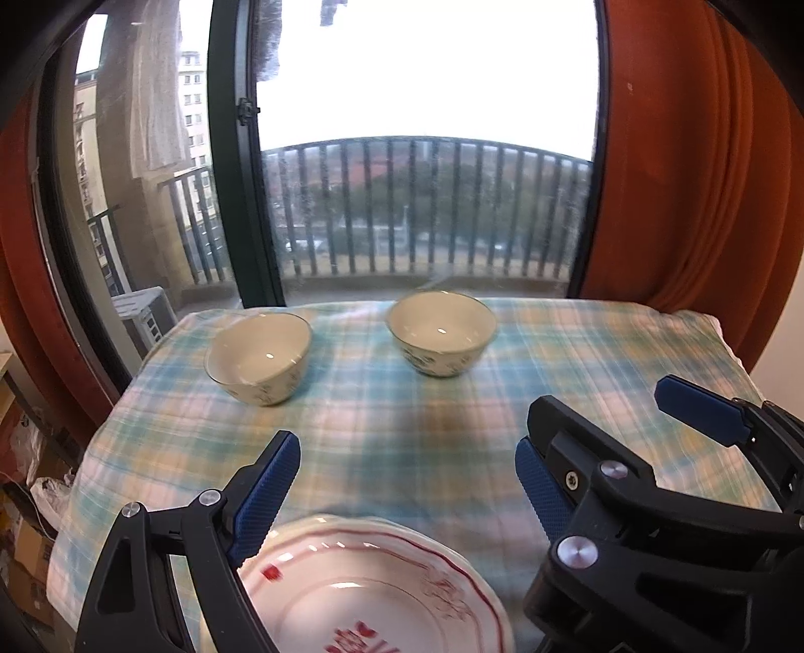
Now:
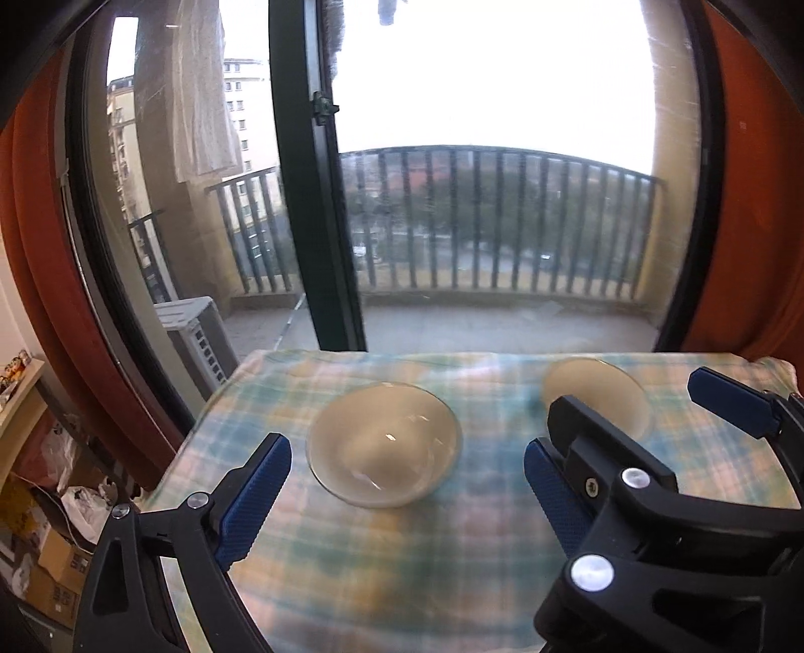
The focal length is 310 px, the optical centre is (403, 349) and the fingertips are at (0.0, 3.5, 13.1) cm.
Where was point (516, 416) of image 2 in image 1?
[383, 345]
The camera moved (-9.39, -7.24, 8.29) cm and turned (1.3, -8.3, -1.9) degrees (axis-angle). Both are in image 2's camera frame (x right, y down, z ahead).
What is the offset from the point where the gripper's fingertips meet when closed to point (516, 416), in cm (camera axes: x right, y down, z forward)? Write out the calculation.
In image 1: (383, 345)
Lens distortion: too large to triangulate
Estimated depth ≈ 33.0 cm
Right of the camera ≈ 12.8 cm
Down from the camera ≈ 7.5 cm
From the fingertips = (right, down, depth) - fingertips = (12.8, 7.5, 33.0) - (0.0, 3.5, 13.1) = (12.8, 4.0, 19.9) cm
Is that point where the fingertips would close? no
